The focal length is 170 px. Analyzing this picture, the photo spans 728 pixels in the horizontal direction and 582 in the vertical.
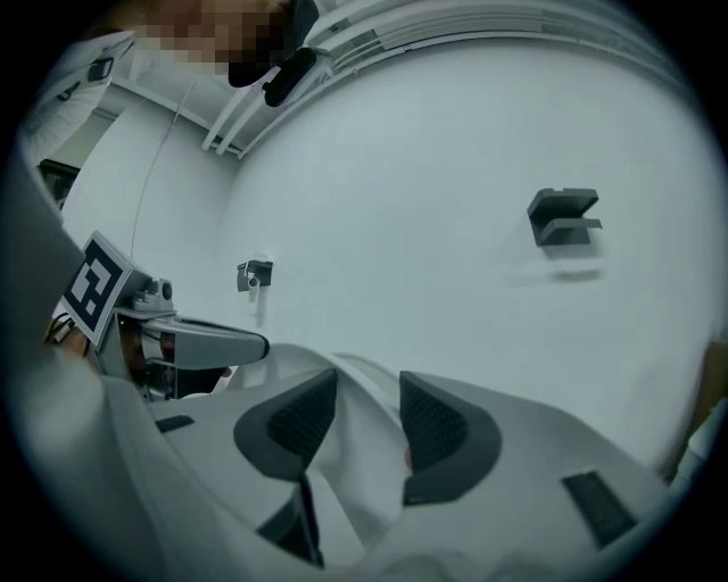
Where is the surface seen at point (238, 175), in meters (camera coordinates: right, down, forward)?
(-1.389, -1.224, 1.432)

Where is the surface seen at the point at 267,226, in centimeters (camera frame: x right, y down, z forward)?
(-52.7, -32.9, 83.1)

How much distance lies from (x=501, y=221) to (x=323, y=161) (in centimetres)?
77.2

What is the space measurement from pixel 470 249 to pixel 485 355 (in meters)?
0.249

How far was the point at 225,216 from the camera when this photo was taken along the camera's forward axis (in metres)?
1.324

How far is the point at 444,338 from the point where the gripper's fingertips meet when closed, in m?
0.336

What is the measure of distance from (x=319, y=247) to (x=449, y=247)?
17.28 inches

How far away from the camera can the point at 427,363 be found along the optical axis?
38.2 cm

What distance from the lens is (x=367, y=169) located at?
0.564 metres

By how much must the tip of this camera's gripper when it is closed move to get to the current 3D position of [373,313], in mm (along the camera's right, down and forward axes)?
(29, 18, 364)

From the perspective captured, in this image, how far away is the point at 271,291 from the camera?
721 mm

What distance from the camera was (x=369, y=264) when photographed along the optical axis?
1.645ft

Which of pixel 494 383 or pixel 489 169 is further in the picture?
pixel 489 169

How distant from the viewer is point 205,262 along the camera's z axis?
1258mm

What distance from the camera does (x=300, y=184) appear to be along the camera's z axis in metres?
0.753

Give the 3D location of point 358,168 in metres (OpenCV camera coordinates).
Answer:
(-0.026, -0.457, 0.587)

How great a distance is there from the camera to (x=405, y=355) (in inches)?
16.17

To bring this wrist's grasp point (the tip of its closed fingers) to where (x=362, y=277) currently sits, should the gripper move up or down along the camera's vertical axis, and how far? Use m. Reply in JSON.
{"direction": "up", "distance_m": 0.081}

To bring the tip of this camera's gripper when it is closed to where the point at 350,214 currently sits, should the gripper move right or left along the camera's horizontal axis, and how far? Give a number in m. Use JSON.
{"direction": "left", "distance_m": 0.043}

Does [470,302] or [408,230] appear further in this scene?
[408,230]

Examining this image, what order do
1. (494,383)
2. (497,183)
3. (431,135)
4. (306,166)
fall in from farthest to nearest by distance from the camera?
(306,166) → (431,135) → (497,183) → (494,383)

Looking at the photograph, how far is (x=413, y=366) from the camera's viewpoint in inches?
15.63

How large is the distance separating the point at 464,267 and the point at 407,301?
163 mm

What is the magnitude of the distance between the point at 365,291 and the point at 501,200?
1.453 feet

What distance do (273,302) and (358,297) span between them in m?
0.433

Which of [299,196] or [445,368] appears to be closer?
[445,368]

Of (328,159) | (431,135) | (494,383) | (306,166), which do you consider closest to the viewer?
(494,383)
